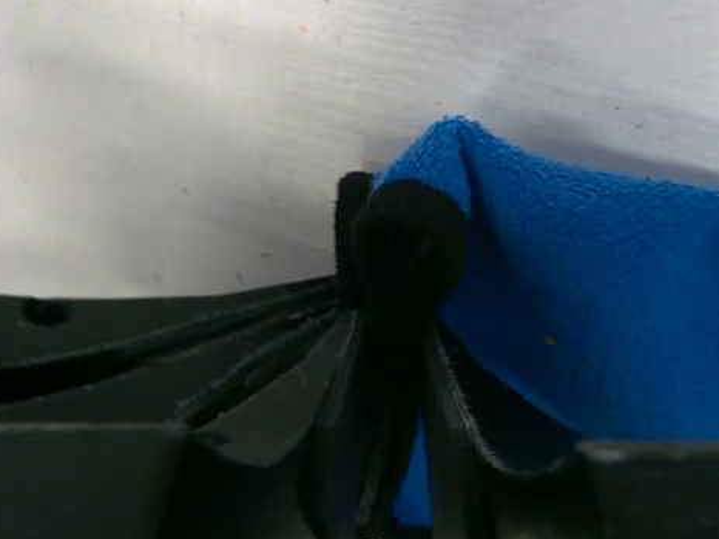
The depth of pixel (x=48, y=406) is 11.4 centimetres.
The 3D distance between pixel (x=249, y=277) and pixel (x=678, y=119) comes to 13.4 centimetres.
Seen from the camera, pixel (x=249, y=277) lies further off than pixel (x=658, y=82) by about 7.6 centimetres.
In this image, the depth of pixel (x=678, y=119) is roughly 12.7 centimetres.
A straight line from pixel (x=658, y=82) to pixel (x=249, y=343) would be 10.8 centimetres long.
